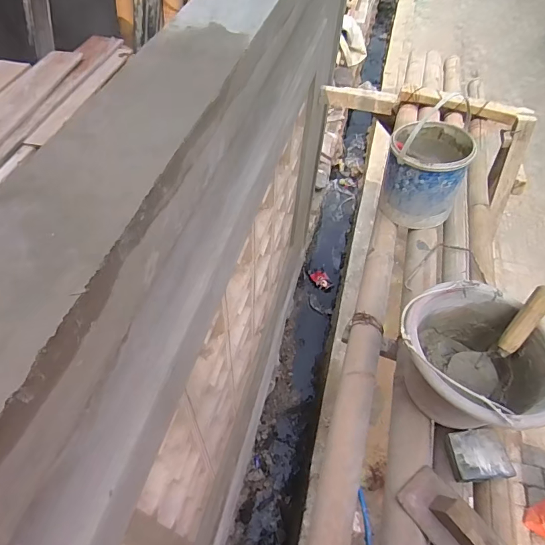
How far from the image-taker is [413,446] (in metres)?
0.676

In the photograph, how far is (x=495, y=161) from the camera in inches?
60.13

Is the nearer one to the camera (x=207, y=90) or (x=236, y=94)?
(x=207, y=90)

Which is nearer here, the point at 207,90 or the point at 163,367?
the point at 207,90

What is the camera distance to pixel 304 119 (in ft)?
4.060

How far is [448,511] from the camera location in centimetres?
56.6

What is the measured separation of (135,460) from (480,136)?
49.93 inches

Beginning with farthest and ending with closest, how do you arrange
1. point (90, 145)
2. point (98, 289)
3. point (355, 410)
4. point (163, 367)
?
point (355, 410) → point (163, 367) → point (90, 145) → point (98, 289)

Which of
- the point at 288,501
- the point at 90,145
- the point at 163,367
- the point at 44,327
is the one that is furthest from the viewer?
the point at 288,501

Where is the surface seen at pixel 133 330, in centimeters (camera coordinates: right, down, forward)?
(-14.8, 6.2, 42.6)

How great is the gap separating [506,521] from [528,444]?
166.4 centimetres

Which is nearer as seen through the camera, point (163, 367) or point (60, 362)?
point (60, 362)

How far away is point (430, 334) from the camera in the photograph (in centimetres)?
72.3

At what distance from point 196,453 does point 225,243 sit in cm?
49.5

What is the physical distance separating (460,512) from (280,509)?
1.762 m

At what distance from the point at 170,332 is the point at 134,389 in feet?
0.289

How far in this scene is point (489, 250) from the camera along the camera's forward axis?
3.142ft

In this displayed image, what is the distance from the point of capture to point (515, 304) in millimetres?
664

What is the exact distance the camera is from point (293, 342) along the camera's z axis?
263.6 centimetres

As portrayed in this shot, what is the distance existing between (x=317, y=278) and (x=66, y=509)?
2.638 metres

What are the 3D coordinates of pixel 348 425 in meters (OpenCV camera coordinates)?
(0.134, 0.269, 0.704)

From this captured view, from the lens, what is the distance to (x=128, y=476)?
0.459 m

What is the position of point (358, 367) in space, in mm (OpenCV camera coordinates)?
(162, 179, 757)
